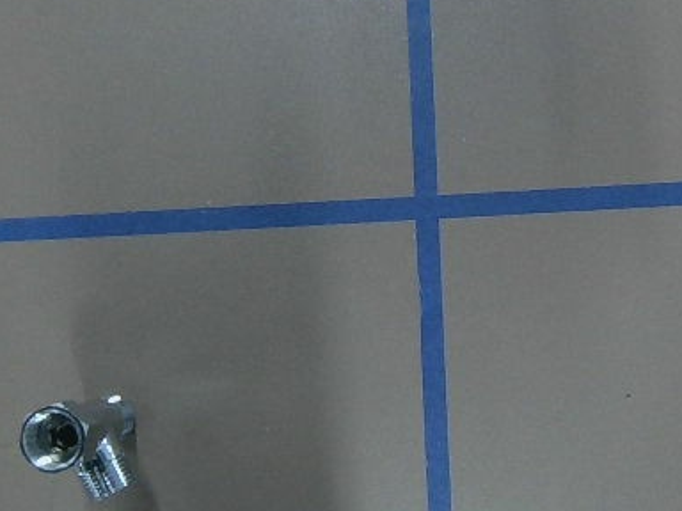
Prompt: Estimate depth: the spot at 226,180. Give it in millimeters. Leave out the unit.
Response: 362

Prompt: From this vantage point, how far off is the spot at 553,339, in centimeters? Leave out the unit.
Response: 34.4

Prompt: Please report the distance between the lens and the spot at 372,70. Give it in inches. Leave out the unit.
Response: 14.1

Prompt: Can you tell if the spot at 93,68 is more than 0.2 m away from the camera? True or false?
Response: true

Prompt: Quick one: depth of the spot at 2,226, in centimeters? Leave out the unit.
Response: 37.3

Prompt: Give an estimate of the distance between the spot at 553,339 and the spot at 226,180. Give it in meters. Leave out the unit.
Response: 0.157

